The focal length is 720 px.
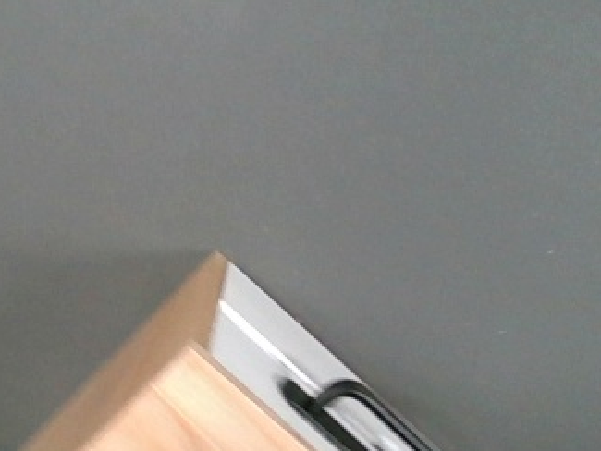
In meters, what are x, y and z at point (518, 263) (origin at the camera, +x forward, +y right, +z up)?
(0.583, 0.167, -0.031)

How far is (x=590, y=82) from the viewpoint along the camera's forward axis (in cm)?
55.8

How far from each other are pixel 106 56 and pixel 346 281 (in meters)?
0.254

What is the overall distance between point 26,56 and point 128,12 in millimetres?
85

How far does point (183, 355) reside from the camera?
36.0 centimetres

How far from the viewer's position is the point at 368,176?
0.563 meters

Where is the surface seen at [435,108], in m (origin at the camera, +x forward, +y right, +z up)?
(0.555, 0.097, 0.086)

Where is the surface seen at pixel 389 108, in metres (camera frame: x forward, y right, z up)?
(0.553, 0.064, 0.086)

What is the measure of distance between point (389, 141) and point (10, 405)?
0.384 m

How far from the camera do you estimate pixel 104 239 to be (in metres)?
0.560

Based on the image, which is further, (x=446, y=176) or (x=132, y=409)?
(x=446, y=176)

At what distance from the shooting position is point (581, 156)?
0.569m

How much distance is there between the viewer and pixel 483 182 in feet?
1.865

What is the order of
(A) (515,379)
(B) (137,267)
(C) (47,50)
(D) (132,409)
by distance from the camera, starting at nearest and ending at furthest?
(D) (132,409)
(C) (47,50)
(B) (137,267)
(A) (515,379)

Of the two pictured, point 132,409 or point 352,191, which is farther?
point 352,191

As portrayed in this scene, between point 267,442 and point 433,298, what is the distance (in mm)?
252

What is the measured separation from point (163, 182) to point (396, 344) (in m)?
0.228

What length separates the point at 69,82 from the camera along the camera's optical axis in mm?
534

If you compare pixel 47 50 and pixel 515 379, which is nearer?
pixel 47 50

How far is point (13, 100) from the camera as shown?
0.534 metres

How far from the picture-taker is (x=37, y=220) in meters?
0.554

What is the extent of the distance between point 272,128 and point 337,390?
21.9 cm

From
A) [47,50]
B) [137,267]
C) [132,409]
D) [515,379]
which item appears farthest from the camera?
[515,379]
